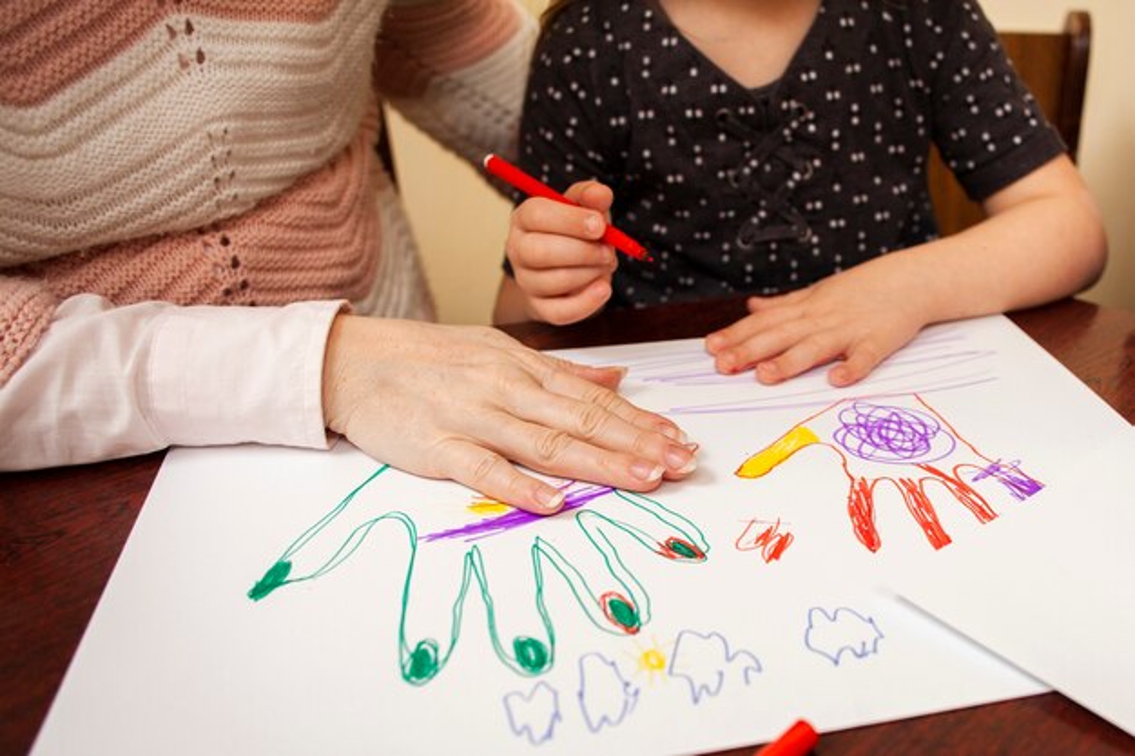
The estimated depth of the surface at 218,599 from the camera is 45.0 cm.
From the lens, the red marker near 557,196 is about 62.6 cm away.
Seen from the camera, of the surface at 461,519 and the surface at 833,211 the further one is the surface at 833,211.
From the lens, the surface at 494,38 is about 84.5 cm away.
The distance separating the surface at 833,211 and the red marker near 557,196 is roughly 24.2 cm.
